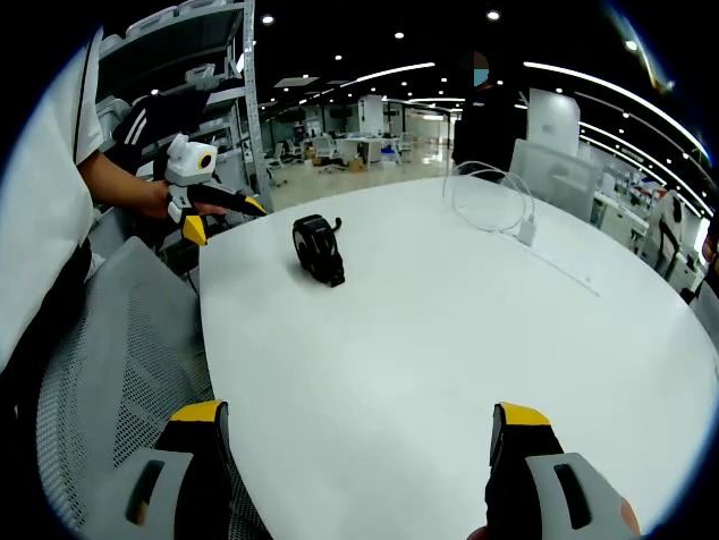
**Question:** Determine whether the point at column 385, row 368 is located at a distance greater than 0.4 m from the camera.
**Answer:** No

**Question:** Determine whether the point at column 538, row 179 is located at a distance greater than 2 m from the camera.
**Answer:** No

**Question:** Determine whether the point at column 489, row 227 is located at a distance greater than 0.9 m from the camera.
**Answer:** No

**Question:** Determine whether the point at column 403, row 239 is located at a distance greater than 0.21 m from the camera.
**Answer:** Yes

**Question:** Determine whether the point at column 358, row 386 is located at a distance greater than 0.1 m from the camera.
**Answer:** Yes

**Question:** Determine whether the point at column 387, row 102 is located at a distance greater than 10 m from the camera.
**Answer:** No

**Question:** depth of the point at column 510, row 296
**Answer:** 0.296 m

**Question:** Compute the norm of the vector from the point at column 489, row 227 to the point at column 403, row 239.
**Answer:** 0.223 m

